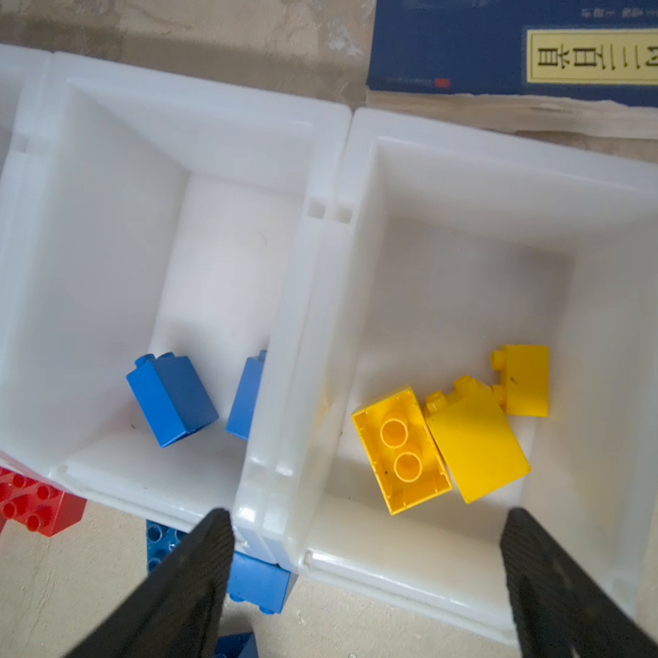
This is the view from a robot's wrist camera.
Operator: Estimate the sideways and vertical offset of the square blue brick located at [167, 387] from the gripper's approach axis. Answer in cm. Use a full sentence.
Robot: The alignment correction needed for the square blue brick located at [167, 387] in gripper coordinates is 9.8 centimeters left and 2.3 centimeters down.
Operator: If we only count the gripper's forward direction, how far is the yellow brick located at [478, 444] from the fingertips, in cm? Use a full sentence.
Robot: The forward offset of the yellow brick located at [478, 444] from the gripper's fingertips along the gripper's pointing direction is 6.3 centimeters.
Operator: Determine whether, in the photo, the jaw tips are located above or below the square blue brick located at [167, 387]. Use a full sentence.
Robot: The jaw tips appear below the square blue brick located at [167, 387] in the photo.
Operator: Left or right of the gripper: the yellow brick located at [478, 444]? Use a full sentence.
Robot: Horizontally, the yellow brick located at [478, 444] is offset from the gripper to the right.
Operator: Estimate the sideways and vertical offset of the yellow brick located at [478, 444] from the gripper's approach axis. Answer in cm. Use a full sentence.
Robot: To line the gripper up with the yellow brick located at [478, 444] in its own frame, it should move 5.1 centimeters right and 3.1 centimeters down.
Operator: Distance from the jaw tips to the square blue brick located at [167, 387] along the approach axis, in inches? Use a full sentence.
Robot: Counting only the direction the gripper points, the square blue brick located at [167, 387] is ahead of the jaw tips by 3.6 inches.
